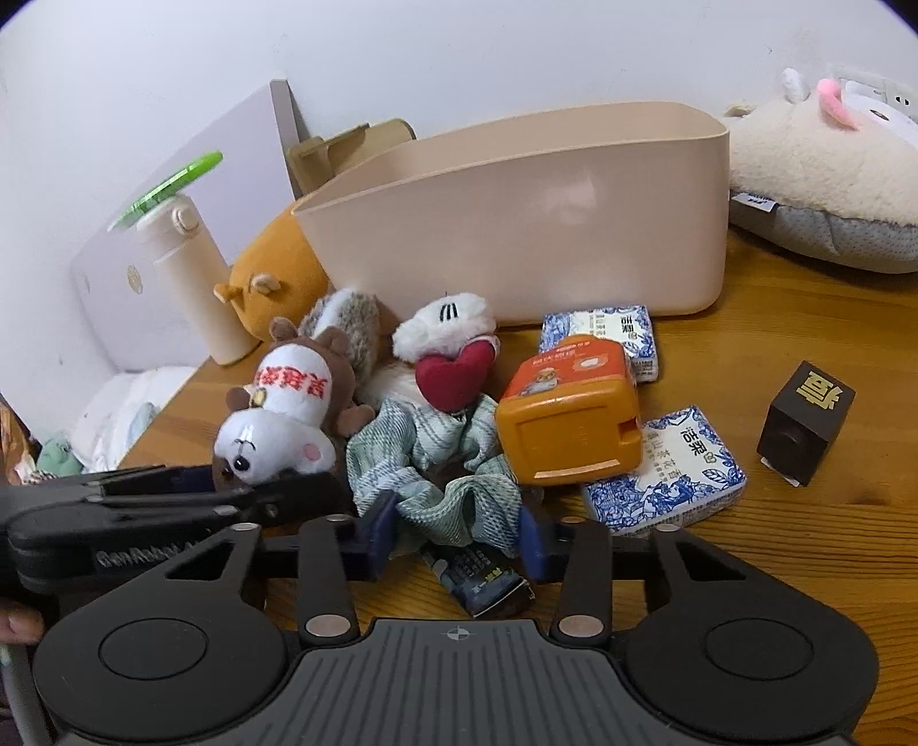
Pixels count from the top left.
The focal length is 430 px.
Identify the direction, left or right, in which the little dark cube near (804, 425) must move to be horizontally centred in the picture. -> left
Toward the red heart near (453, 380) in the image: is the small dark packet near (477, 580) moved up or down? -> up
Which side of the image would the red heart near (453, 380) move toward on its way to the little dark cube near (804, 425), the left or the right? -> right
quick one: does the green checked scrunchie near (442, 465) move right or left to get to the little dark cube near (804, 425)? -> right
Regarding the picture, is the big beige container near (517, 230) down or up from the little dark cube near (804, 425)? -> up
